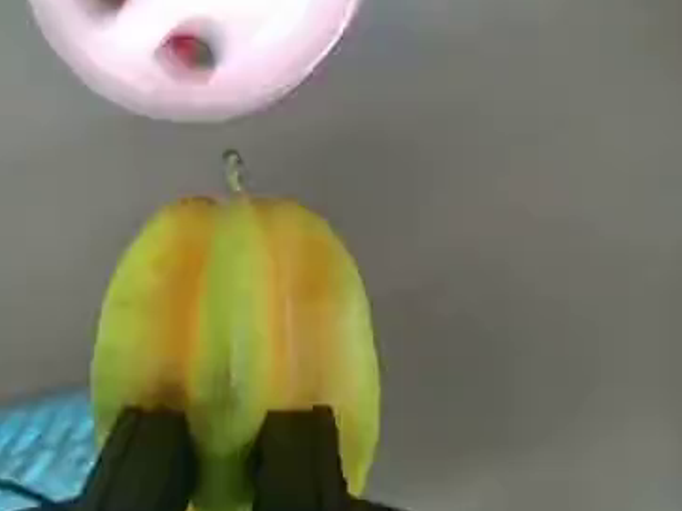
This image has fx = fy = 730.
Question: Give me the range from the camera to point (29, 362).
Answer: 0.499 m

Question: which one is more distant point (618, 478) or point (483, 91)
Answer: point (618, 478)

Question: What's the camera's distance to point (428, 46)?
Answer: 0.461 m

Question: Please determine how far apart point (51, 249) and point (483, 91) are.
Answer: 0.303 m

